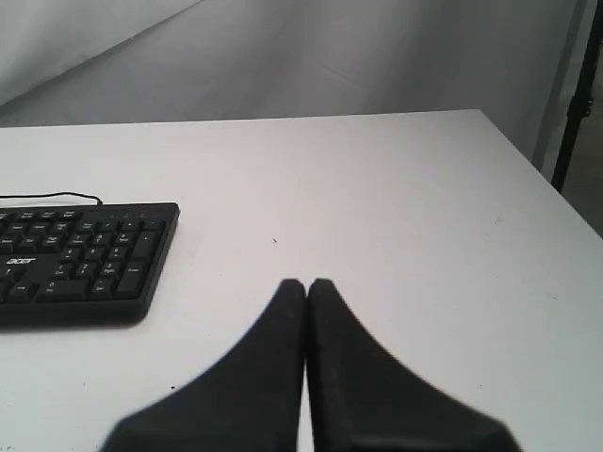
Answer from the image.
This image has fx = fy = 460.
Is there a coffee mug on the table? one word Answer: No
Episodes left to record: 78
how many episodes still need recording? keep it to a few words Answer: 78 episodes
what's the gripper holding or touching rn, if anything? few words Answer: Nothing, as far as visible
Camera distance of the spot at (x=577, y=104), in metres? Number only. Answer: 0.845
Where along the depth axis is the point at (x=448, y=427), counting from the camera, in metres? Number only. Answer: 0.054
Say which is nearer to the lens: the point at (x=63, y=158) or the point at (x=90, y=352). Answer: point at (x=90, y=352)
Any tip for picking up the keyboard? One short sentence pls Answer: Grip it by the edges of its frame so you don't press any keys, and mind the cable.
